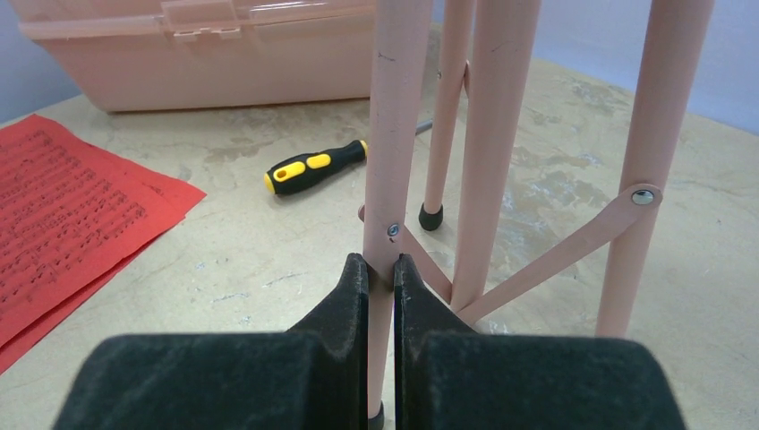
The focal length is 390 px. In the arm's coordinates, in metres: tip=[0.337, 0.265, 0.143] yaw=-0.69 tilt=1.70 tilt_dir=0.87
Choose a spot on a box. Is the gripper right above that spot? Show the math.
Box: at (177, 54)
Going straight down, the gripper lands at: (382, 261)
Error right in the picture ≈ -0.218 m
Error up in the picture ≈ 0.315 m
Picture right, in the arm's axes = (cos(yaw), sin(yaw)) = (cos(-0.69), sin(-0.69)) = (0.771, -0.637)
Picture up, in the arm's axes = (-sin(yaw), cos(yaw)) = (0.637, 0.771)
Move = error right · picture right + error up · picture up = -0.218 · (0.771, -0.637) + 0.315 · (0.637, 0.771) = (0.033, 0.382) m
Goal = tip + move = (0.337, 0.265) + (0.033, 0.382) = (0.370, 0.647) m
Distance to move = √(0.033² + 0.382²) = 0.383 m
Lined up (within 0.02 m)? 0.383 ≥ 0.02, so no
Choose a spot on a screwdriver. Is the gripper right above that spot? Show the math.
Screwdriver: at (296, 174)
Going straight down, the gripper lands at: (382, 261)
Error right in the picture ≈ -0.085 m
Error up in the picture ≈ 0.183 m
Picture right, in the arm's axes = (cos(yaw), sin(yaw)) = (cos(-0.69), sin(-0.69)) = (0.771, -0.637)
Picture up, in the arm's axes = (-sin(yaw), cos(yaw)) = (0.637, 0.771)
Move = error right · picture right + error up · picture up = -0.085 · (0.771, -0.637) + 0.183 · (0.637, 0.771) = (0.051, 0.195) m
Goal = tip + move = (0.337, 0.265) + (0.051, 0.195) = (0.388, 0.460) m
Distance to move = √(0.051² + 0.195²) = 0.202 m
Lined up (within 0.02 m)? 0.202 ≥ 0.02, so no
